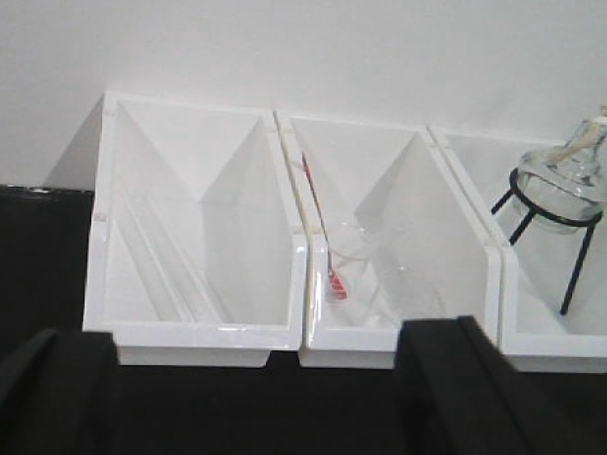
When you look at this picture and think about how far things are from the camera, which would you say is nearer, the point at column 39, row 95 or the point at column 325, row 220? Reply in plain English. The point at column 39, row 95.
please estimate depth for the point at column 411, row 239
Reply in plain English. Estimated at 635 millimetres.
Check whether the point at column 523, row 66 lies at a greater depth than the point at column 512, row 333. yes
What's the depth of the point at column 32, row 255 in this frame? Reply in plain English. I'd estimate 563 millimetres.
Guess how far the point at column 348, row 275 is from the lens. Reply in plain English. It's roughly 634 millimetres from the lens.
Report the point-to-point distance between the point at column 32, row 255 and the point at column 39, row 95. Reply in plain English. My estimate is 142 millimetres.
